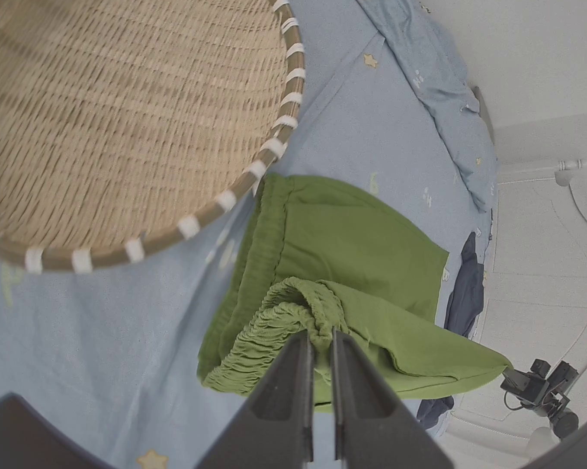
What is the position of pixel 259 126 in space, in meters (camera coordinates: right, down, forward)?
(-0.029, -0.087, 0.171)

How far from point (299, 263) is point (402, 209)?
256 mm

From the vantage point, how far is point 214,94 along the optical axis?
0.174 meters

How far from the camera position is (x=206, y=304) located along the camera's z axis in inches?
7.59

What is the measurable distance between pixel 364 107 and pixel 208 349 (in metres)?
0.375

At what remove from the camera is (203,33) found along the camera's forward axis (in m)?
0.158

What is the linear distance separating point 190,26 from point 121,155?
0.137 meters

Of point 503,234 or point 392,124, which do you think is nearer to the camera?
point 392,124

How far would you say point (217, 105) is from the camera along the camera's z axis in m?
0.177

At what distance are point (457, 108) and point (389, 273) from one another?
53.0cm

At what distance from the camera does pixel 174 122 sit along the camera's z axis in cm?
16.6

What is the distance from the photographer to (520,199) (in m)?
0.810

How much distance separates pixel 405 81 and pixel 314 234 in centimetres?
43.5

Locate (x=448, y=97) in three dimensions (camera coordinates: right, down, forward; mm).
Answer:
(398, -355, 435)

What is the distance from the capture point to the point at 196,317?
188mm

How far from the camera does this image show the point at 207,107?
0.175 meters

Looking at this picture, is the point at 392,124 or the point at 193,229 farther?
the point at 392,124

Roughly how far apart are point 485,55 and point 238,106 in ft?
5.384

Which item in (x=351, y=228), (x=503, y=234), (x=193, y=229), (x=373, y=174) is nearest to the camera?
(x=193, y=229)

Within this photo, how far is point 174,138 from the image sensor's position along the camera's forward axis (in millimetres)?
167

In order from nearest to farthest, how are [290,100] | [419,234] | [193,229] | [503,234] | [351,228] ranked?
[193,229] < [290,100] < [351,228] < [419,234] < [503,234]

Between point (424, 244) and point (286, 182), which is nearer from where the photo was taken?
point (286, 182)

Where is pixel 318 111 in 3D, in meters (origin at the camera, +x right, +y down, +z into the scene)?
(0.028, -0.154, 0.255)
